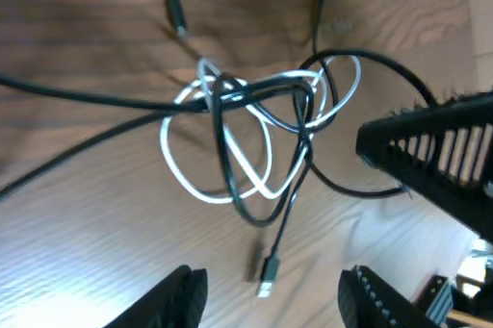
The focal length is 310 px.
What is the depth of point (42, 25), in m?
0.18
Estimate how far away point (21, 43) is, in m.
0.17
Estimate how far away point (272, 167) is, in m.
0.29
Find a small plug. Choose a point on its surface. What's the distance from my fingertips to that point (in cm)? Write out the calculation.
Where the fingertips would meet: pixel (270, 284), depth: about 9.5 cm
Small plug: pixel (272, 263), depth: about 28.1 cm
Ahead = object depth - fingertip depth = 28.1 - 9.5 = 18.6 cm
Right of the fingertips: about 0.0 cm
Down from the fingertips: about 4.7 cm
Straight-line distance = sqrt(ahead^2 + right^2 + down^2) = sqrt(18.6^2 + 0.0^2 + 4.7^2) = 19.2 cm
